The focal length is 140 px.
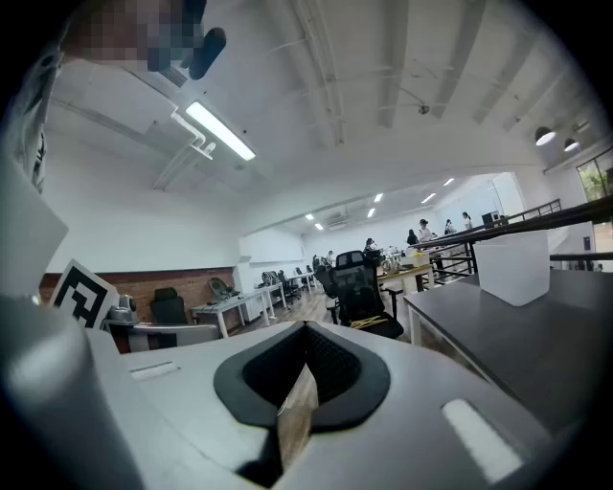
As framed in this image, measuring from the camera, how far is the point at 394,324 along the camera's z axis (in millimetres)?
1019

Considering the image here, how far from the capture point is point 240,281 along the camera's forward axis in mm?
3139

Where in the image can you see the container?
[514, 268]

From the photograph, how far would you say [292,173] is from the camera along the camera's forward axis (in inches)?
118.64

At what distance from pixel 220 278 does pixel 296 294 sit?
10.745ft

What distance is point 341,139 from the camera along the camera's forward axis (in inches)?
100.87

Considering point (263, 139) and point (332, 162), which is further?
point (332, 162)

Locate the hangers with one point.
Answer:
(369,323)

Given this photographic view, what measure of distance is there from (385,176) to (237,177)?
3.130 meters

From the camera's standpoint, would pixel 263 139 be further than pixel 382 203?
No

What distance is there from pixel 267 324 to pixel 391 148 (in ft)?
14.867

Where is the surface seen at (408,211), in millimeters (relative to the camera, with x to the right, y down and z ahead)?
(4107, -1470, 5097)

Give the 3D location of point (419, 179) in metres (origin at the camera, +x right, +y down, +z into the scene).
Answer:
(2.216, -1.364, 2.296)

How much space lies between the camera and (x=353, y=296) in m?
1.446

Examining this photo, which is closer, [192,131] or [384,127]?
[192,131]

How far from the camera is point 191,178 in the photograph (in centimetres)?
222.4

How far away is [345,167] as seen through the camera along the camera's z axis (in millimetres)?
2702

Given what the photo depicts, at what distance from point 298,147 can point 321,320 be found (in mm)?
3520

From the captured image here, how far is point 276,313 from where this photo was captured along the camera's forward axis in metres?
3.625
